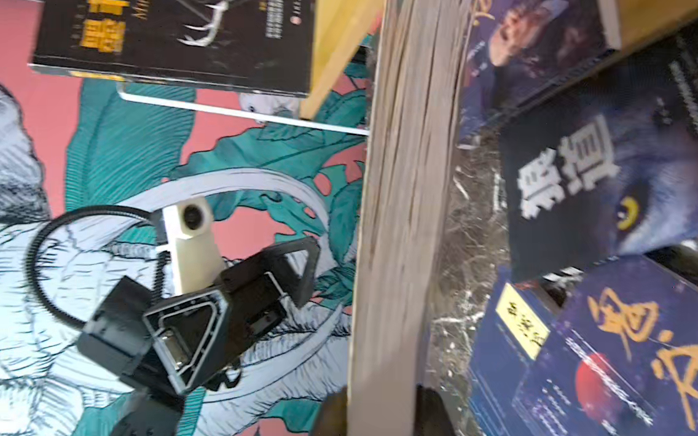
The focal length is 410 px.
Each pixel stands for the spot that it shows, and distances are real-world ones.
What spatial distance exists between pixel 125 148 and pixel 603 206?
2.553 ft

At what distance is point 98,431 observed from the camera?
73.5 centimetres

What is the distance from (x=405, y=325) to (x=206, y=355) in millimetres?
279

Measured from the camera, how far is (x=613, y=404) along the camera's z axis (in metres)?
0.260

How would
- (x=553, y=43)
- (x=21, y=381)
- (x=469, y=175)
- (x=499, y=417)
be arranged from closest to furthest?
(x=553, y=43), (x=499, y=417), (x=469, y=175), (x=21, y=381)

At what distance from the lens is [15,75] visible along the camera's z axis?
74.2 cm

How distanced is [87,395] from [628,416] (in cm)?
77.7

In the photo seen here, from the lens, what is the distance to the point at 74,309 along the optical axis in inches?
28.71

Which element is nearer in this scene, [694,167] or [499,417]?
[694,167]

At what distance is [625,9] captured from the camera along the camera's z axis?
245 mm

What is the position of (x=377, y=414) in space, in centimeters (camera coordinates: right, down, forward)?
(0.6, 3.4, 8.2)

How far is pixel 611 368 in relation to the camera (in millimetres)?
263

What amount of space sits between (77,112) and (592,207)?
0.832 meters

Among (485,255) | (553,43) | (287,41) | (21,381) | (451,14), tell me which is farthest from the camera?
(21,381)

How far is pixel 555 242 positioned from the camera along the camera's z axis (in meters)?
0.317

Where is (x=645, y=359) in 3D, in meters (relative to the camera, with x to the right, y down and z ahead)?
(0.178, 0.078, 0.245)

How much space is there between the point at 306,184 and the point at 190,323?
552mm

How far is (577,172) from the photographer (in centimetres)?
30.8

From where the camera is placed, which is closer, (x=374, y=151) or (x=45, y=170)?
(x=374, y=151)

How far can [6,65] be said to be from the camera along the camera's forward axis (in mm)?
740

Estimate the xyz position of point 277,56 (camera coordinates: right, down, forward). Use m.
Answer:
(-0.060, -0.130, 0.346)

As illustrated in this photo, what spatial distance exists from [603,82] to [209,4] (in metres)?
0.318

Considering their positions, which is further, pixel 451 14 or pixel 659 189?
pixel 659 189
